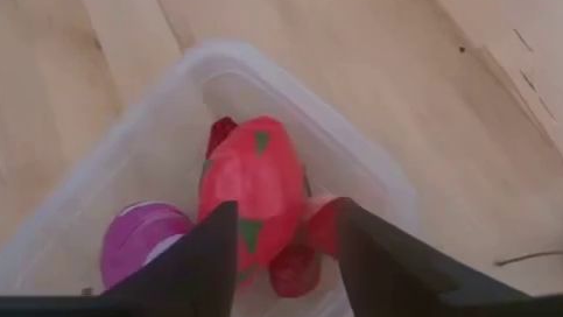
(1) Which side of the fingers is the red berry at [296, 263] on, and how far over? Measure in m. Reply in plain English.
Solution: Close to 0.008 m right.
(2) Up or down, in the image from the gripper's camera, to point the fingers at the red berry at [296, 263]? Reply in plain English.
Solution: Down, toward the red berry at [296, 263].
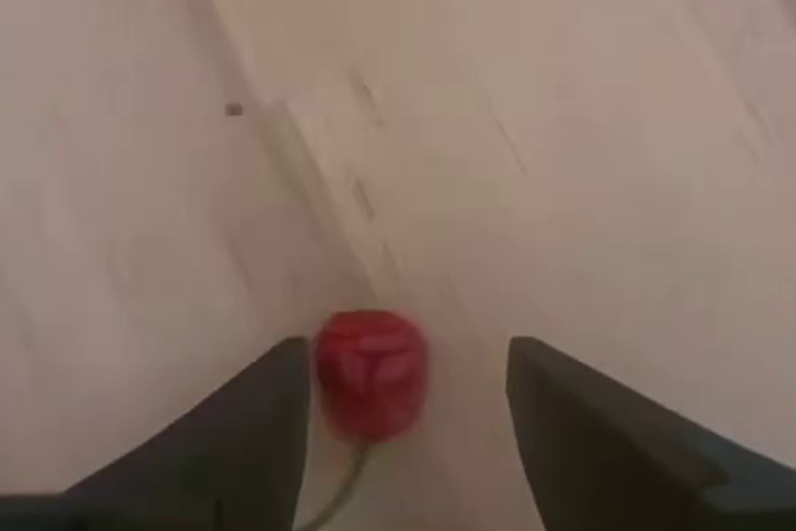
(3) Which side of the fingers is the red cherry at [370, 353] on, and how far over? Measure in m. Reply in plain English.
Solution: Close to 0.008 m left.
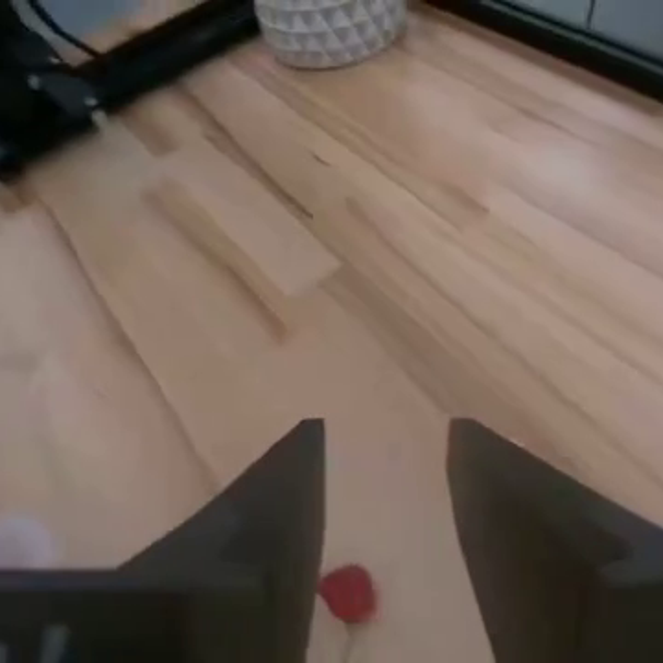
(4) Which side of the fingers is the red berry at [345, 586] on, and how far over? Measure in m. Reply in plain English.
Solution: Close to 0.007 m left.
